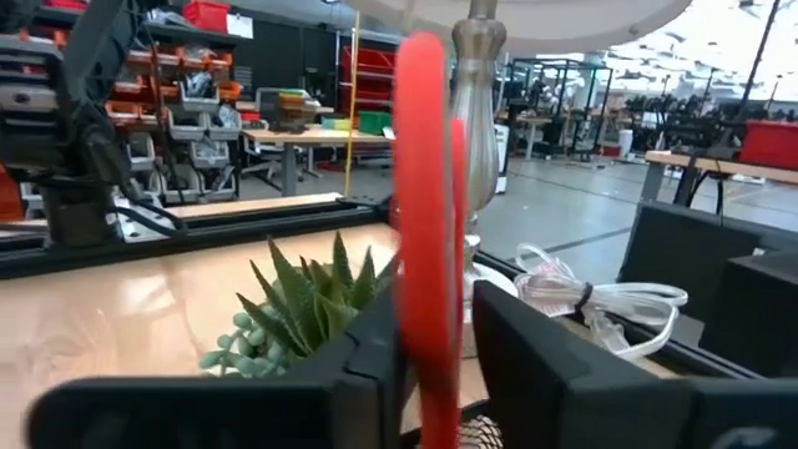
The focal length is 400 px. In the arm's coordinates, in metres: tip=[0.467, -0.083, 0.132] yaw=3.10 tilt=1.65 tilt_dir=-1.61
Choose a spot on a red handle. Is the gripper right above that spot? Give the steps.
Red handle: pixel (425, 213)
Spot straight below the gripper: below the picture
Error right in the picture ≈ -0.008 m
Error up in the picture ≈ -0.032 m, after correcting for the viewing angle (in raw pixels, the point is above the landing spot)
Picture right, in the arm's axes = (cos(yaw), sin(yaw)) = (cos(3.10), sin(3.10)) = (-0.999, 0.042)
Picture up, in the arm's axes = (-sin(yaw), cos(yaw)) = (-0.042, -0.999)
Move = error right × picture right + error up × picture up = -0.008 × (-0.999, 0.042) + (-0.032) × (-0.042, -0.999) = (0.009, 0.032) m
Target = tip + move = (0.467, -0.083) + (0.009, 0.032) = (0.476, -0.051) m
Length of the move = √(0.009² + 0.032²) = 0.033 m
Lined up (within 0.02 m)? 0.033 ≥ 0.02, so no
